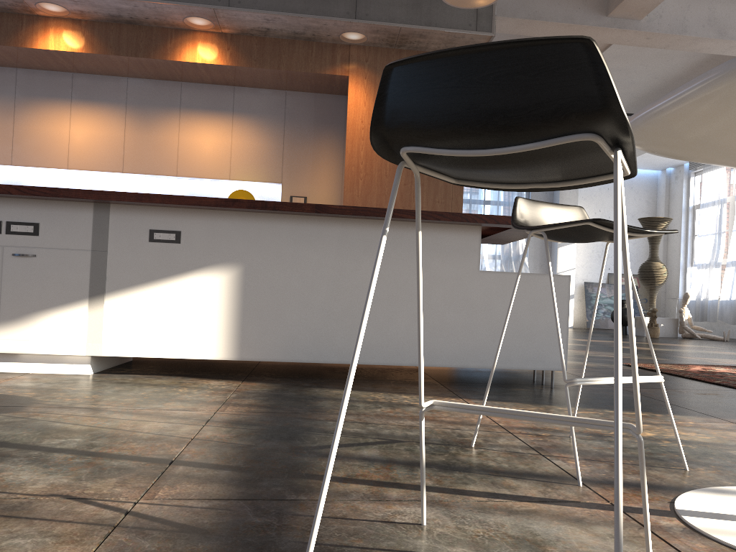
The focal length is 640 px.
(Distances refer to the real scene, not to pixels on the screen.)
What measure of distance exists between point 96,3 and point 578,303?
1285cm

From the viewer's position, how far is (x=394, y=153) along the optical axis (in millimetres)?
1058

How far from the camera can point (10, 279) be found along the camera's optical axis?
10.8ft

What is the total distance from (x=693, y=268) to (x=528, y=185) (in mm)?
14539

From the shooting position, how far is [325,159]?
614 centimetres

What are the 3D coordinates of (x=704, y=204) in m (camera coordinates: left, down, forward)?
(-6.87, -1.89, 14.12)

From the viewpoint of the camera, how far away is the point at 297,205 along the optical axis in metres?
3.36

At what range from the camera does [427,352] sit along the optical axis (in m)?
3.55

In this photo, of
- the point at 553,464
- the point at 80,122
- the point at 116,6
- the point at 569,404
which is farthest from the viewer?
the point at 80,122

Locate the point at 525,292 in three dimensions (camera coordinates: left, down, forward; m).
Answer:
(-0.74, 0.02, 3.63)

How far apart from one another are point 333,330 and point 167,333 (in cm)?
88

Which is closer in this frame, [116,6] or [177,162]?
[116,6]

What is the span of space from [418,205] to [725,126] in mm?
729

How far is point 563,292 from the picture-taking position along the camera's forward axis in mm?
3654

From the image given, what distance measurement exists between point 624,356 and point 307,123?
3.94m

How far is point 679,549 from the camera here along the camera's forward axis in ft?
4.14

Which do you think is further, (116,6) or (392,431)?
(116,6)

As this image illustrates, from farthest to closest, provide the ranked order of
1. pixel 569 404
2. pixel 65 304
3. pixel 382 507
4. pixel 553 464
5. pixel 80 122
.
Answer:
pixel 80 122 > pixel 65 304 > pixel 553 464 > pixel 569 404 > pixel 382 507

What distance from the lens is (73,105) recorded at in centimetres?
587

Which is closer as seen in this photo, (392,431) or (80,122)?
(392,431)

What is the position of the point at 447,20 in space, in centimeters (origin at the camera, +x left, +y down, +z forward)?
(-43, -222, 524)

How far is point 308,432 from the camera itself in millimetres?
2197

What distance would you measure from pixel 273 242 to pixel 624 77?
7901 millimetres
